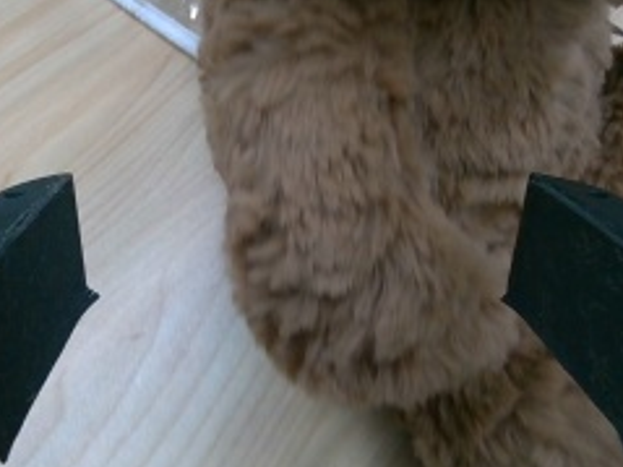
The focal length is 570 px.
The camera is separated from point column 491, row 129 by 16.3 cm.
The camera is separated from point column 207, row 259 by 22.7 cm.
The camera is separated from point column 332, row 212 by 13.6 cm.
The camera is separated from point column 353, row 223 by 13.6 cm.
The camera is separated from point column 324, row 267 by 13.5 cm.
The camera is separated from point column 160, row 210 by 24.1 cm.
